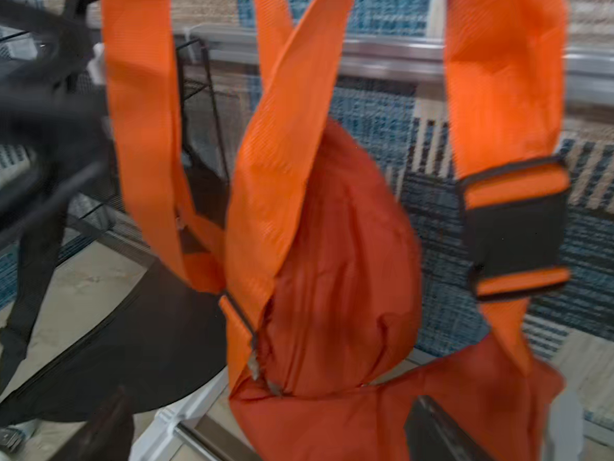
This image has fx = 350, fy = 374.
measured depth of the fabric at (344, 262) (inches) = 9.2
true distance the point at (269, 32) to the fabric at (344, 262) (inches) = 5.4
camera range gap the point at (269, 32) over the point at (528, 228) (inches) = 1.6
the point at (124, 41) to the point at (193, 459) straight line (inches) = 16.8
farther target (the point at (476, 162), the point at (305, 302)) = point at (305, 302)
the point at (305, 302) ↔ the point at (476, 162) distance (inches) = 5.3
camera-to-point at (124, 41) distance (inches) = 7.8
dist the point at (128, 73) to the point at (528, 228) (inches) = 9.0
